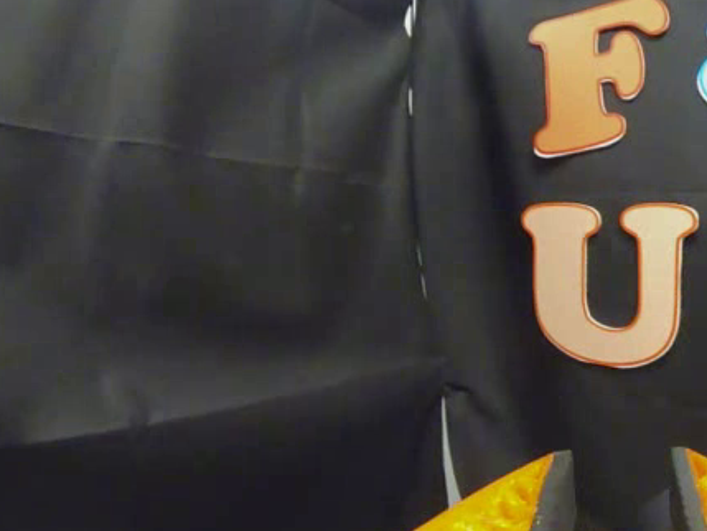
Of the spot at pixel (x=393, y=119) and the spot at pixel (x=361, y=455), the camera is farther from the spot at pixel (x=393, y=119).
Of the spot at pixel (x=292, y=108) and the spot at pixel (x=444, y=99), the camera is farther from the spot at pixel (x=444, y=99).
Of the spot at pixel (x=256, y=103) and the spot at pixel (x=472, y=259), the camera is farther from the spot at pixel (x=472, y=259).
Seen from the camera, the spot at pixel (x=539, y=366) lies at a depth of 94cm.
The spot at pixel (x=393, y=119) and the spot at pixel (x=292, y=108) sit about 27cm from each other.
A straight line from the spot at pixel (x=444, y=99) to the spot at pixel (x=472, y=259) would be 39cm long.
